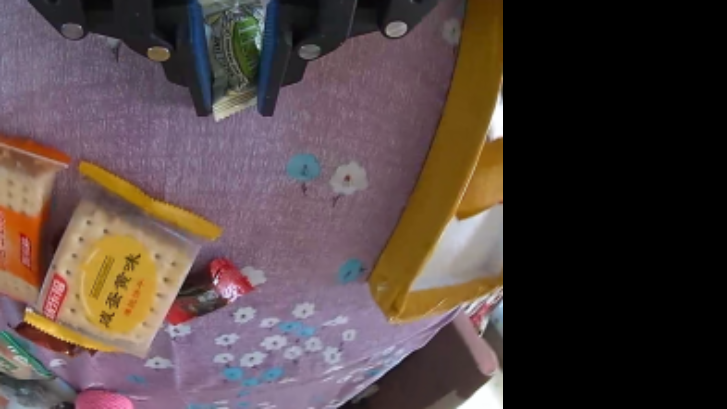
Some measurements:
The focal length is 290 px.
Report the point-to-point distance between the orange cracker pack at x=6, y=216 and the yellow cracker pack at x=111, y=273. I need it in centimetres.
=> Around 6.5 cm.
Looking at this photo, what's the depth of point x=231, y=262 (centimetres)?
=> Around 17.9 cm.
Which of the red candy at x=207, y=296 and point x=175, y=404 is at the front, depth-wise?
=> The red candy at x=207, y=296.
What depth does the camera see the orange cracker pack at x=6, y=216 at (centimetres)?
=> Around 10.9 cm.
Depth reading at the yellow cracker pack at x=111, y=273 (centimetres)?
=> Around 13.0 cm.
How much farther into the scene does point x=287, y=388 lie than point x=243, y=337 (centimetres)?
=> Around 11.4 cm.
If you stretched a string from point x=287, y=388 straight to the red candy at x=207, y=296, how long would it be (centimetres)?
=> Around 27.9 cm.
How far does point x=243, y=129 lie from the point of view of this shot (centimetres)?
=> Around 13.4 cm.
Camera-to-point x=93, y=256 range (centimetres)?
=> Around 12.5 cm.
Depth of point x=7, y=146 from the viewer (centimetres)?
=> Around 9.9 cm.
